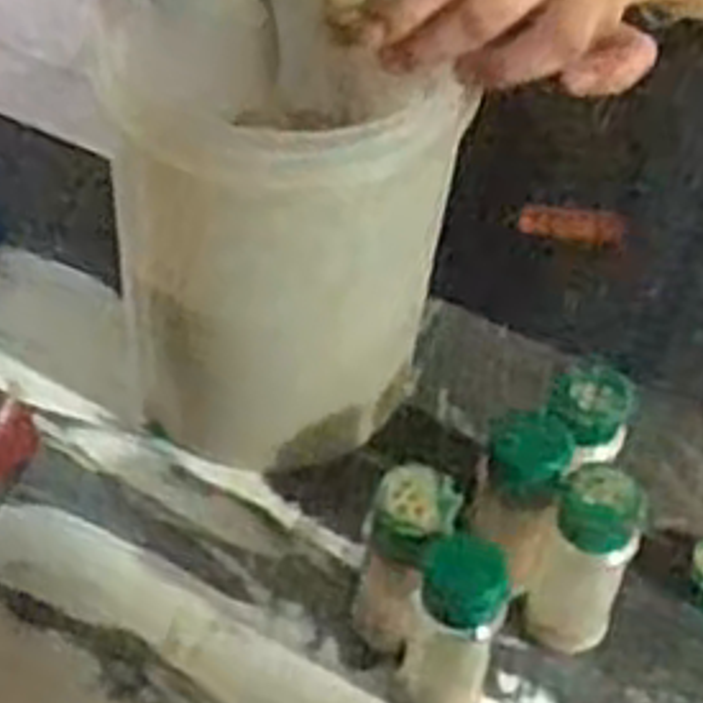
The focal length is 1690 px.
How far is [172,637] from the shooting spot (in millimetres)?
778

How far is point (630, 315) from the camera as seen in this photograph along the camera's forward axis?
101.2 centimetres

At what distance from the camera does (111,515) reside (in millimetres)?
822

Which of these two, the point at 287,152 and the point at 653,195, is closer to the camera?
the point at 287,152

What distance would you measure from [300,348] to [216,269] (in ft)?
0.187

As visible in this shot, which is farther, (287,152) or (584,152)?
(584,152)

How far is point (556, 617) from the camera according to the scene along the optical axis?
0.787 m

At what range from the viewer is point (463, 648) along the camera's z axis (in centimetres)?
74.3

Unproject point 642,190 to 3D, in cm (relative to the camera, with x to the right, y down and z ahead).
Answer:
(16.7, -9.2, 99.8)

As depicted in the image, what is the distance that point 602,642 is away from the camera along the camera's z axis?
797 millimetres

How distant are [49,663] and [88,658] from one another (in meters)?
0.018

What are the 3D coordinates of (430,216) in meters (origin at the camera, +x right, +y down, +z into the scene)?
(0.036, -0.061, 0.779)

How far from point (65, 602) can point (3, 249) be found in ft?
0.805

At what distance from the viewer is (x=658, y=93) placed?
98.4cm

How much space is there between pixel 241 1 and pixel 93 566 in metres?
0.272

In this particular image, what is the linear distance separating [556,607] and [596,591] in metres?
0.020

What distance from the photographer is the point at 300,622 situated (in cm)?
79.2

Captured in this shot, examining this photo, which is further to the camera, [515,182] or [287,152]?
[515,182]

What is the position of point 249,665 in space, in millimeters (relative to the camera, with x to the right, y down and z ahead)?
(-47, 145, 773)

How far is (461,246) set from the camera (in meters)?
1.013

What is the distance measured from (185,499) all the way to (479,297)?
0.259 m
